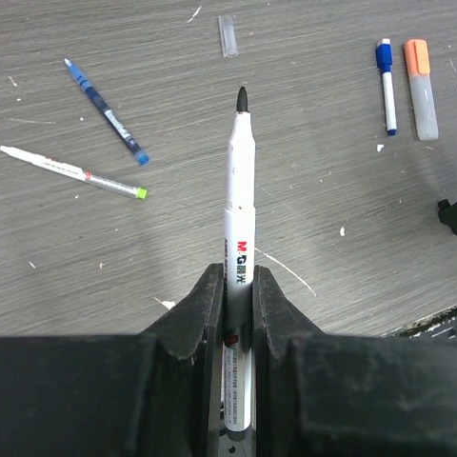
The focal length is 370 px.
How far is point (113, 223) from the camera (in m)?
0.337
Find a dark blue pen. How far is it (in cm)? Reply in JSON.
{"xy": [107, 109], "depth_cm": 33.9}
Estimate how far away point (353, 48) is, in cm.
41.7
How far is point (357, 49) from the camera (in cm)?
41.8
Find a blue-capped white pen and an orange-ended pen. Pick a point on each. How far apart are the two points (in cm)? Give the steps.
Blue-capped white pen: at (386, 86), depth ≈ 41.3 cm
Orange-ended pen: at (419, 76), depth ≈ 41.6 cm
Difference across the image ≈ 4.1 cm
Depth difference = 41.6 − 41.3 = 0.3 cm
Total distance = √(difference across the image² + depth difference²) = √(4.1² + 0.3²) = 4.1 cm
